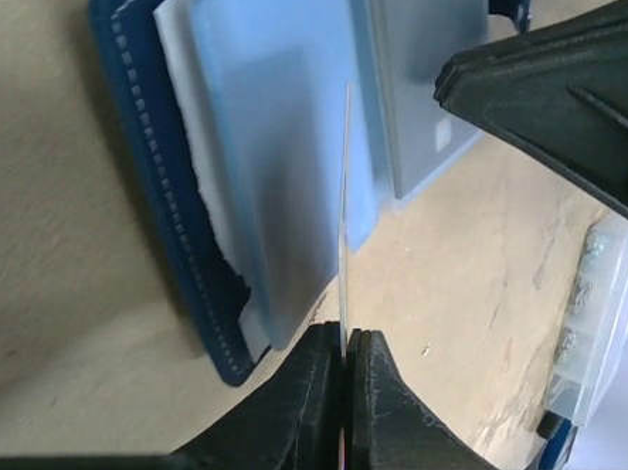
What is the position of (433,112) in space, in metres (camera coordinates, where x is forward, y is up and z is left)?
(0.195, 0.040, -0.039)

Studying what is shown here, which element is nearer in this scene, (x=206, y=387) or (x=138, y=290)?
(x=138, y=290)

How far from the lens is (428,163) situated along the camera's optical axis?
0.674ft

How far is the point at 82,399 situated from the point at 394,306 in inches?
5.61

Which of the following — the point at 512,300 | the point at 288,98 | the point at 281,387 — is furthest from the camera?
the point at 512,300

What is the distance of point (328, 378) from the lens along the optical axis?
10.8cm

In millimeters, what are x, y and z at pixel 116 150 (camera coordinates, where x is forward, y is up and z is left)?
(129, 17, 40)

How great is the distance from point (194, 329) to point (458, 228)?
0.529 feet

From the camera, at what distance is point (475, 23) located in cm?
19.6

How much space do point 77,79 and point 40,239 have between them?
0.03m

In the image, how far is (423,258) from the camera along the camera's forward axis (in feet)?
0.87

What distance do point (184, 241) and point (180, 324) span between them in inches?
1.35

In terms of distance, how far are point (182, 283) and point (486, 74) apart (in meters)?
0.10

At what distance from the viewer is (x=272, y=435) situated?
0.271ft

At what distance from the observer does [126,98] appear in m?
0.11

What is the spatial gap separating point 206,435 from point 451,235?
0.21 meters

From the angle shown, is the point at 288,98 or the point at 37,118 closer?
the point at 37,118

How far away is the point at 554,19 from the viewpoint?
309 mm

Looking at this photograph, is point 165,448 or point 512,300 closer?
point 165,448

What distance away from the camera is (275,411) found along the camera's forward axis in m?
0.09

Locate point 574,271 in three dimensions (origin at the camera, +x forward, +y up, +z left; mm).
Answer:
(536, -33, -240)

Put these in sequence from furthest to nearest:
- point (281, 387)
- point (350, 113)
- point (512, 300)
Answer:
point (512, 300)
point (350, 113)
point (281, 387)

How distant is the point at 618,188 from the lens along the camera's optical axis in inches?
7.48
